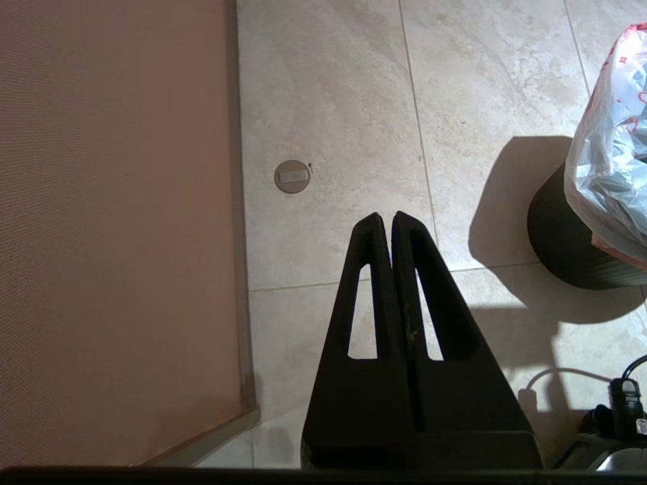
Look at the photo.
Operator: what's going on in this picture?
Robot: a black gripper points out over a tiled floor with a small round disc on it, between a brownish-pink panel or mat on the left and a dark bin lined with a plastic bag on the right.
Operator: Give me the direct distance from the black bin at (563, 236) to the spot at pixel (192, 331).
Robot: roughly 495 mm
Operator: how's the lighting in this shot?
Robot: uneven, with strong shadows
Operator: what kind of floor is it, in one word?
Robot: tile
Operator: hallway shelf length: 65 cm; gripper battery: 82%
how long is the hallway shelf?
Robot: the hallway shelf is 65 cm long.
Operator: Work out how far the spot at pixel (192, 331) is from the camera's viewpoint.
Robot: 464 mm, roughly.
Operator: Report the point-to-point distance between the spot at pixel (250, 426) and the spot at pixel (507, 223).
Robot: I'd say 498 mm.
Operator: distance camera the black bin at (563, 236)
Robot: Its depth is about 582 mm.
